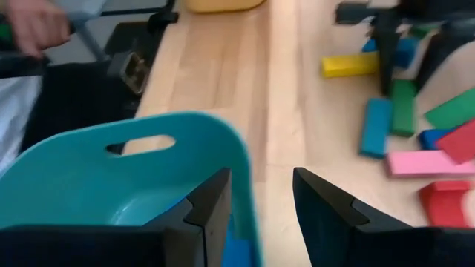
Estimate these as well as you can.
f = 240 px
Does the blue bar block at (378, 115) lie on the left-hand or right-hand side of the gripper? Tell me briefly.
Right for the blue bar block at (378, 115).

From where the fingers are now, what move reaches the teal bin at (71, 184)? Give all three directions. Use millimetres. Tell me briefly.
It's 158 millimetres left, 59 millimetres down and 85 millimetres forward.

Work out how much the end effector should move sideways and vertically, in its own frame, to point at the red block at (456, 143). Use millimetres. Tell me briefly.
You'd move 206 millimetres right and 36 millimetres down.

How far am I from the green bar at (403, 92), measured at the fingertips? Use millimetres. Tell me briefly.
261 millimetres.

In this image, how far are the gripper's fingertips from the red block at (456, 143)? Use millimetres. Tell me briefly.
243 millimetres, roughly.

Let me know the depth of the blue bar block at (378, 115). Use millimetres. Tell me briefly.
The blue bar block at (378, 115) sits about 273 millimetres away.

